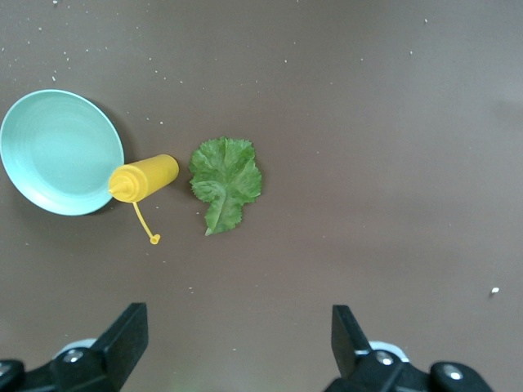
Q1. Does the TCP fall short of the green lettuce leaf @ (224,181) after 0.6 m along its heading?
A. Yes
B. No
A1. B.

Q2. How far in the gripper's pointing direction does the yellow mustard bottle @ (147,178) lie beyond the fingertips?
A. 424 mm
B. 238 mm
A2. B.

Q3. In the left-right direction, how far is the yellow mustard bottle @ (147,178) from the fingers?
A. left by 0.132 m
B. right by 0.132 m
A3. A.

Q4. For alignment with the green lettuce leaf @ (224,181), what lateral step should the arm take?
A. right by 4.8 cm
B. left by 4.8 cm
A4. B.

